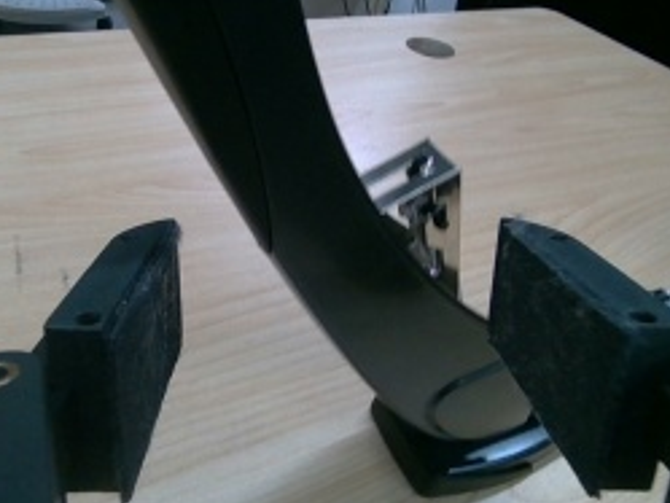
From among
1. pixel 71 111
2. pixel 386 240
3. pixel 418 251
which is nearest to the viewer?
pixel 386 240

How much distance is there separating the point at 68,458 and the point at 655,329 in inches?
2.79

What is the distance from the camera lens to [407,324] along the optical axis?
0.145 meters

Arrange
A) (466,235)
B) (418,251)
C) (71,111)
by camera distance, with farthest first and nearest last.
(71,111) > (466,235) > (418,251)

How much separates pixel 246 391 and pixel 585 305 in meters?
0.195

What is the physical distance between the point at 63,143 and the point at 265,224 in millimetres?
308

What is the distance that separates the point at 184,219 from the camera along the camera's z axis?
0.328 meters

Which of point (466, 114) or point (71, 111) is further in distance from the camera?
point (466, 114)

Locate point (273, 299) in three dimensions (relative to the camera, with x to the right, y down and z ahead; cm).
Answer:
(-3.2, 2.4, 29.5)

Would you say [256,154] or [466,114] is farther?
[466,114]

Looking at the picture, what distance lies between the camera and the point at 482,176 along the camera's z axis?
41.7 cm

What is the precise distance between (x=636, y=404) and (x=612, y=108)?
1.739ft

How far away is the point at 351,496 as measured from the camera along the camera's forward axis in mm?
227

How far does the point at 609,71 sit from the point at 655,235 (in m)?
0.282

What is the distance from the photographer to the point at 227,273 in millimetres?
303

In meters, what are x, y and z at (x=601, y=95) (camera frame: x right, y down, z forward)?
(0.245, -0.145, 0.559)

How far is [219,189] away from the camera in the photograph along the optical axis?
0.353 meters

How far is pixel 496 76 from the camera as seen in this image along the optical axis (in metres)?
0.554

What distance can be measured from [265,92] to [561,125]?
0.463 m

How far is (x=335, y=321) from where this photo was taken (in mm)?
135

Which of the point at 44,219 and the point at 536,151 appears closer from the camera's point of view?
the point at 44,219

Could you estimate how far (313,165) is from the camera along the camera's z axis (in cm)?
10.0

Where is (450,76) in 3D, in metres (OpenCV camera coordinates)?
(0.104, -0.160, 0.538)
